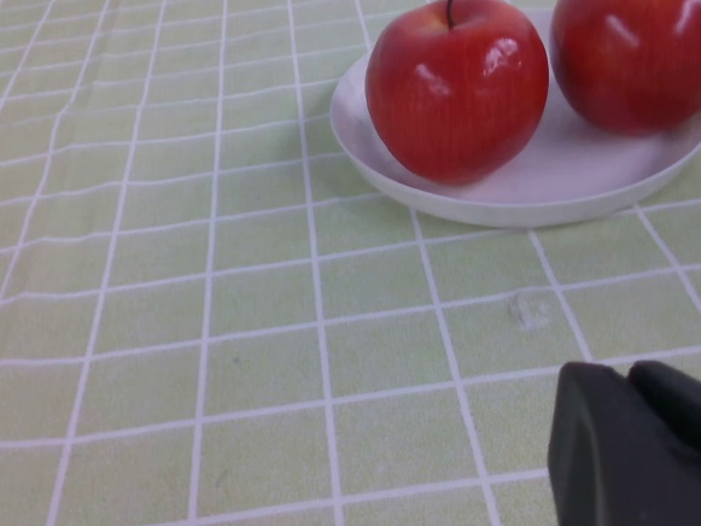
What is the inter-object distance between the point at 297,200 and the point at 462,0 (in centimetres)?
11.9

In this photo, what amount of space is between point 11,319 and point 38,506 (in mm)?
101

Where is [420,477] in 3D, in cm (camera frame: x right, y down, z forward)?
(2.3, 7.1, 24.4)

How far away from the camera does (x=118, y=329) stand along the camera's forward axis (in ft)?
1.015

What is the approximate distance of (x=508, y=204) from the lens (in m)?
0.312

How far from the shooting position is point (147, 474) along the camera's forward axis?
25.6 cm

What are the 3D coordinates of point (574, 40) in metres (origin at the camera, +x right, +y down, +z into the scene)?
(0.101, -0.100, 0.334)

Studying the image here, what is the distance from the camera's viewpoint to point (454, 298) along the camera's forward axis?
0.991ft

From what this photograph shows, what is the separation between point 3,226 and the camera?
372 mm

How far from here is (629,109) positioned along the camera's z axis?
337 mm

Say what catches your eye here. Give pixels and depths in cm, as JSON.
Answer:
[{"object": "white plate", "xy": [521, 199], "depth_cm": 33.9}]

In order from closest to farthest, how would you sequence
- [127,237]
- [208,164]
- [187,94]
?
[127,237], [208,164], [187,94]

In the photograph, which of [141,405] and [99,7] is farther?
[99,7]

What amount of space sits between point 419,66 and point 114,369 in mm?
175

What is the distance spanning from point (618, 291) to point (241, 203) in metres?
0.180

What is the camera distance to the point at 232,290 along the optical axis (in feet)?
1.051

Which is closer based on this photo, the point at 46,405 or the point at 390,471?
the point at 390,471

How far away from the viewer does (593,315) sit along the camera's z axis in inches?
11.32
